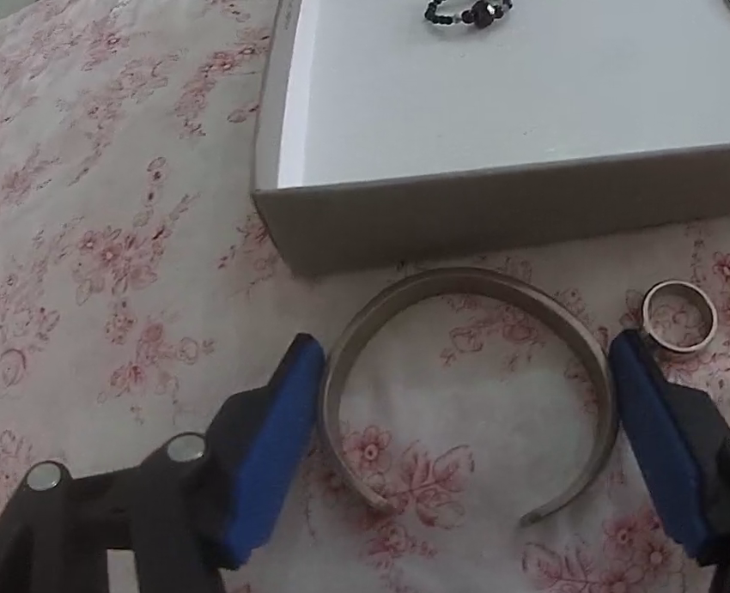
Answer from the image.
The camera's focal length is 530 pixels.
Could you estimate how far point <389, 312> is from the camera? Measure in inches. Point <389, 312> sits about 5.3 in away.
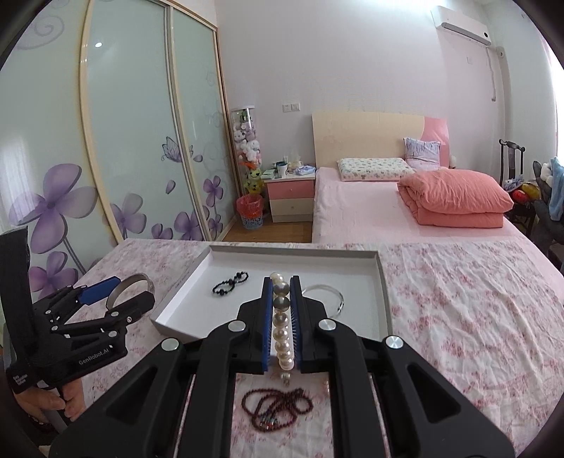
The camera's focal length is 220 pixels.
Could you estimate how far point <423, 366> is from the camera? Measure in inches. Point <423, 366> sits about 2.0 in away.
